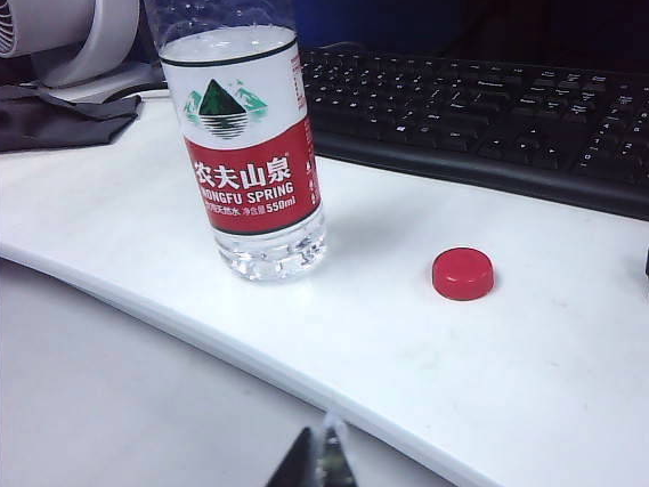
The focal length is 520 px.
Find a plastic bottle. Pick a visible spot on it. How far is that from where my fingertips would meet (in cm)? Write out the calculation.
Where the fingertips would meet: at (317, 432), depth ~ 9.6 cm
Plastic bottle: at (220, 15), depth ~ 21.4 cm
Ahead = object depth - fingertip depth = 21.4 - 9.6 = 11.8 cm
Right of the fingertips ~ -5.1 cm
Down from the fingertips ~ -12.6 cm
Distance = sqrt(ahead**2 + right**2 + down**2) = sqrt(11.8**2 + (-5.1)**2 + (-12.6)**2) = 18.0 cm
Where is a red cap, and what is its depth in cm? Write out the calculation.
Pixel: (462, 269)
Opposite edges: (432, 273), (492, 273)
Span in the image = 492 - 432 = 60 px
Physical span ~ 3.0 cm
Distance = focal length * physical span / span in the image = 520 * 3.0 / 60 = 26.0 cm
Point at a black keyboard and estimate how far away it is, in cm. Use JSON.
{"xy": [622, 144], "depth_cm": 33.1}
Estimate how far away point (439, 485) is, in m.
0.206
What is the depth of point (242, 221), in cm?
26.7
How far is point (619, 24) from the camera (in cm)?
47.9
